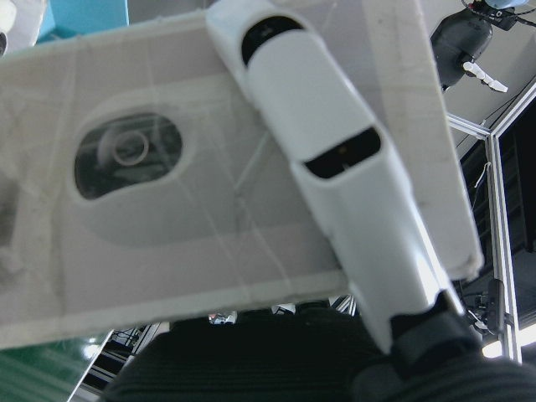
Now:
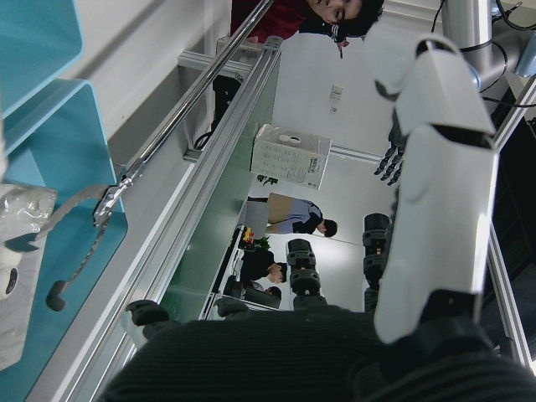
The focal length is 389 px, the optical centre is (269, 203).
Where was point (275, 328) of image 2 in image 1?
on the gripper
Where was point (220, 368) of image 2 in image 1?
on the gripper
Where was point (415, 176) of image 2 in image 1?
moved
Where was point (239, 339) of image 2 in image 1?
on the gripper
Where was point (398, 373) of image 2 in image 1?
on the gripper
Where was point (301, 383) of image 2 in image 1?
on the gripper
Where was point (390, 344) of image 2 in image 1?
on the gripper
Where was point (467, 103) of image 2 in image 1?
moved
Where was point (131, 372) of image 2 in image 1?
on the gripper
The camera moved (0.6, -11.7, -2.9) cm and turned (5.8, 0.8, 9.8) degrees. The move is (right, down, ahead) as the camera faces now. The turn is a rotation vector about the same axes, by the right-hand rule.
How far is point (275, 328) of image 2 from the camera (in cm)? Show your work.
In image 1: it moves with the camera, so can't triangulate
Depth by eye ≈ 9.9 cm
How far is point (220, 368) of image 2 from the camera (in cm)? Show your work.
In image 1: it moves with the camera, so can't triangulate
Depth by eye ≈ 8.7 cm
